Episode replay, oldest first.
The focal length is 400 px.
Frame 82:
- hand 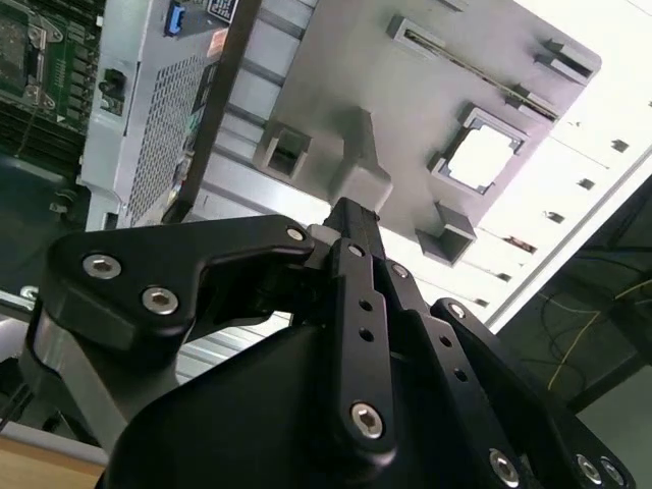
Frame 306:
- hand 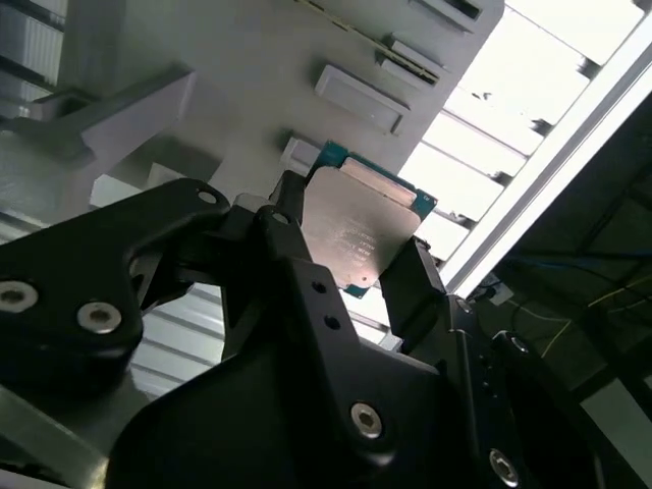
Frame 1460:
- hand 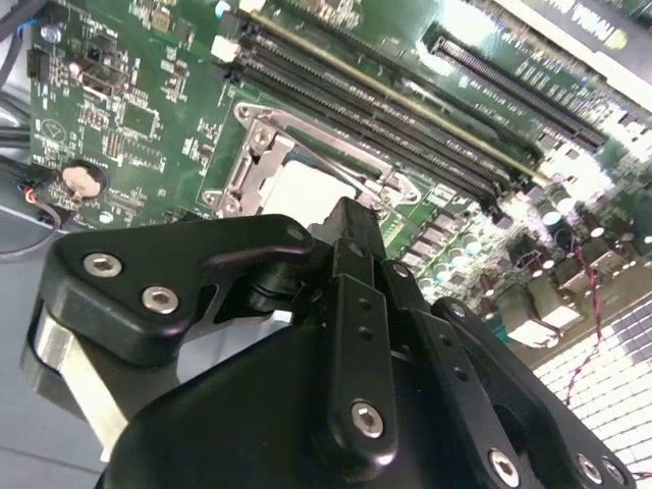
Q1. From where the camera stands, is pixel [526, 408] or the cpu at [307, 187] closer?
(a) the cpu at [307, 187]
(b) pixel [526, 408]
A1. (b) pixel [526, 408]

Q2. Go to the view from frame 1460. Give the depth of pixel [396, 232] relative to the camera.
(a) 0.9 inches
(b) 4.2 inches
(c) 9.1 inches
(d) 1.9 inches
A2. (c) 9.1 inches

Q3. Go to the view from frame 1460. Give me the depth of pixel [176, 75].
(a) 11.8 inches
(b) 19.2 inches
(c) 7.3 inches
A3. (c) 7.3 inches

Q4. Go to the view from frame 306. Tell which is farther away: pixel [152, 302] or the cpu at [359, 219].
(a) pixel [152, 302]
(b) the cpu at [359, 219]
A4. (b) the cpu at [359, 219]

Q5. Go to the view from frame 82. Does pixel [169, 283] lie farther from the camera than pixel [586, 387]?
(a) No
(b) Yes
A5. (a) No

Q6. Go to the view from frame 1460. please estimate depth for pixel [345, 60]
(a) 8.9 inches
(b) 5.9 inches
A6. (b) 5.9 inches

